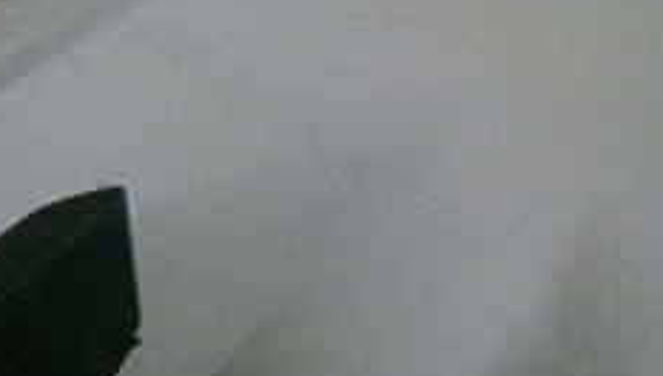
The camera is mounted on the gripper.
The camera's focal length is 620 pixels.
What is the direct line distance between the spot at pixel (x=436, y=235) and the spot at pixel (x=92, y=223), in centimeters? No need to be exact. Don't use digits.
=> eight centimetres
Tell me the distance from the camera to the spot at pixel (x=559, y=203). Measure in centimeters. No need to be exact. Don't use digits.
=> fifteen centimetres
Out of the spot at pixel (x=519, y=24) and the spot at pixel (x=564, y=317), which is closer in?
=> the spot at pixel (x=564, y=317)
How do the spot at pixel (x=374, y=269) and the spot at pixel (x=92, y=223) compare, which is closer to the camera?
=> the spot at pixel (x=92, y=223)
How far back from the lens is the spot at pixel (x=211, y=78), in centimeters? No need to be exact. Don't use digits.
=> sixteen centimetres
From the camera, how far is the spot at pixel (x=436, y=235), in centimeters? No need to be exact. Don't use digits.
=> fourteen centimetres
What distance is there between the spot at pixel (x=374, y=269) and the spot at pixel (x=564, y=317), in centimeters? No need to be exact. Don't use digits.
=> four centimetres
